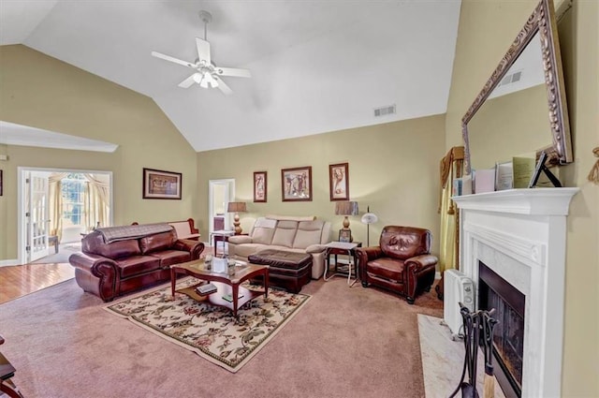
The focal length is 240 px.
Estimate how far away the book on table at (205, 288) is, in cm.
301.9
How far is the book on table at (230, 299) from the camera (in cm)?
285.9
